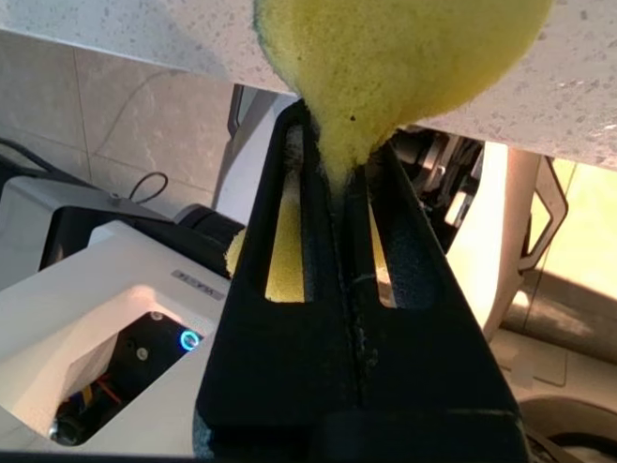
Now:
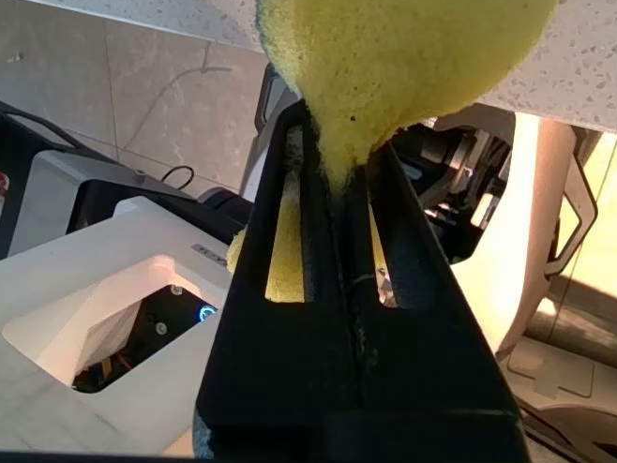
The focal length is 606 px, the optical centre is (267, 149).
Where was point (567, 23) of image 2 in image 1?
[547, 59]
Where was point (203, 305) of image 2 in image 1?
[184, 329]
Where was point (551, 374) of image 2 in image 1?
[526, 364]
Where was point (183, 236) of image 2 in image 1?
[162, 262]
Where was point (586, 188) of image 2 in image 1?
[556, 184]
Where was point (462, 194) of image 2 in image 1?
[435, 192]
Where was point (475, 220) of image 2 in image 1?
[449, 218]
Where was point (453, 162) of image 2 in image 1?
[426, 162]
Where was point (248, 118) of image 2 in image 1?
[220, 120]
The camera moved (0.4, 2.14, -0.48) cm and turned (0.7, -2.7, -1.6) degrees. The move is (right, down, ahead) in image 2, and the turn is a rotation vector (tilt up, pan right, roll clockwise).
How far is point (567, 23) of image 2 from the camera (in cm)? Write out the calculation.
In image 1: (547, 59)
Lens distortion: small
Corrected for the turn = (547, 59) rotated by (-0.7, 2.7, 1.6) degrees = (584, 73)
Disparity in y = 73 − 23 = 50 px
Pixels from centre = 73 − 149 = -76 px
Depth = (focal length × move down − pixels from centre × move ahead) ÷ disparity = (606 × 2.14 − (-76) × (-0.48)) ÷ 50 = (1296.84 − 36.48) ÷ 50 = 1260.36 ÷ 50 = 25.2 cm
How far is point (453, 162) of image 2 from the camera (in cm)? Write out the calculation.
In image 1: (426, 162)
Lens distortion: small
Corrected for the turn = (426, 162) rotated by (-0.7, 2.7, 1.6) degrees = (456, 175)
Disparity in y = 175 − 162 = 13 px
Pixels from centre = 175 − 149 = 26 px
Depth = (focal length × move down − pixels from centre × move ahead) ÷ disparity = (606 × 2.14 − 26 × (-0.48)) ÷ 13 = (1296.84 − (-12.48)) ÷ 13 = 1309.32 ÷ 13 = 100.7 cm
